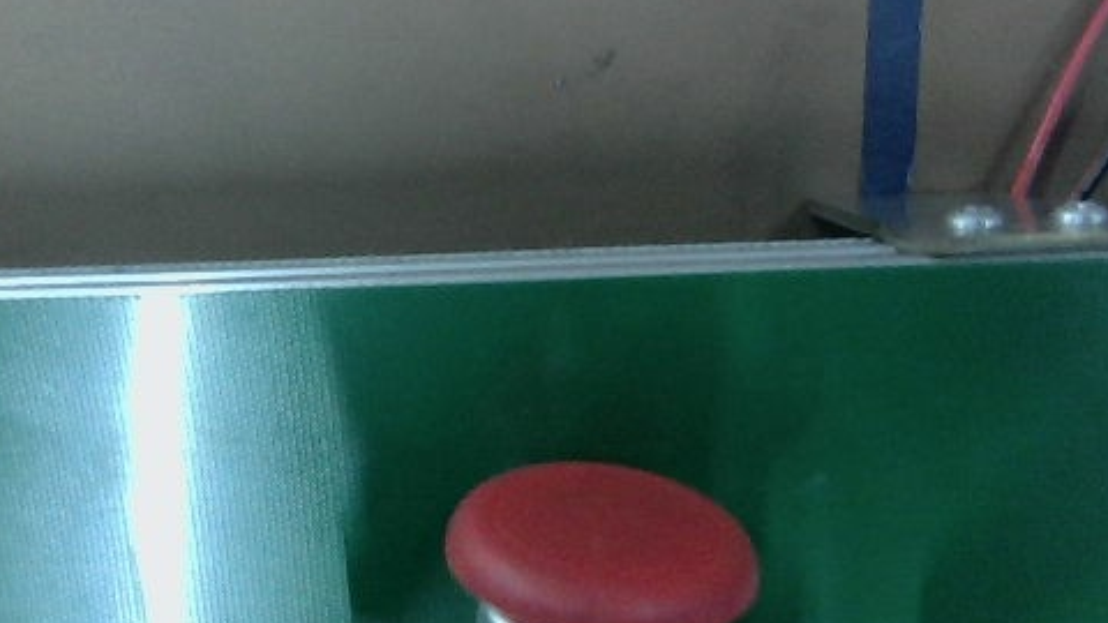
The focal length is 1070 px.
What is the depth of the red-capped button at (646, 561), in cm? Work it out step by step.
Physical span ≈ 4.0 cm
Edges: (445, 546), (758, 570)
Apparent span = √((758 − 445)² + (570 − 546)²) = 314 px
Depth = focal length × physical span / apparent span = 1070 × 4.0 / 314 = 13.6 cm
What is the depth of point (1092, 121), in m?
0.202
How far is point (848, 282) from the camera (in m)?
0.144
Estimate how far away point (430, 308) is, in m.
0.150
